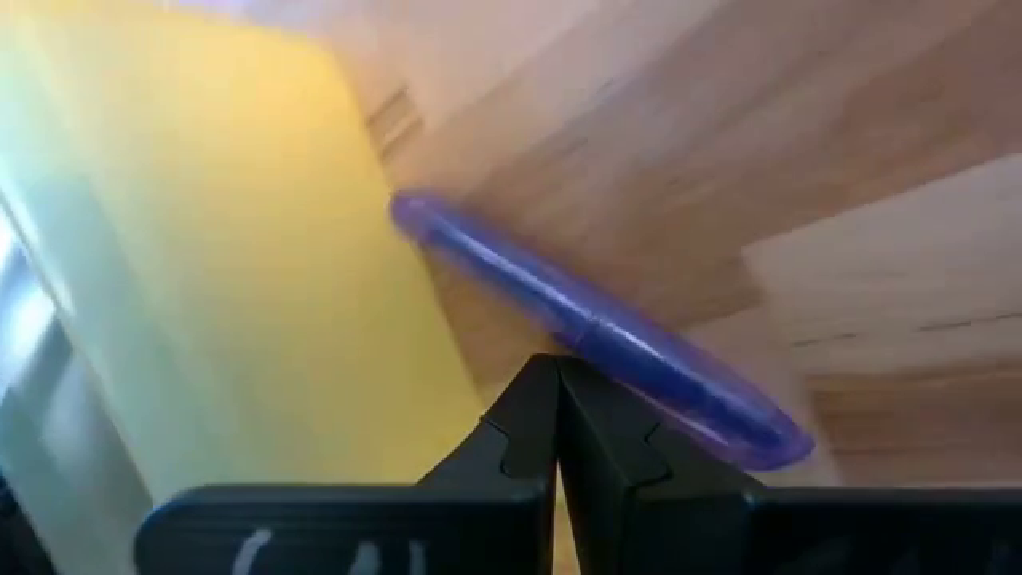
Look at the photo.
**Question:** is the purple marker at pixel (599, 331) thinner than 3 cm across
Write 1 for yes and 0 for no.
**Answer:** 1

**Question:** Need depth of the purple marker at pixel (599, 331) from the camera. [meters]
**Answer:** 0.093

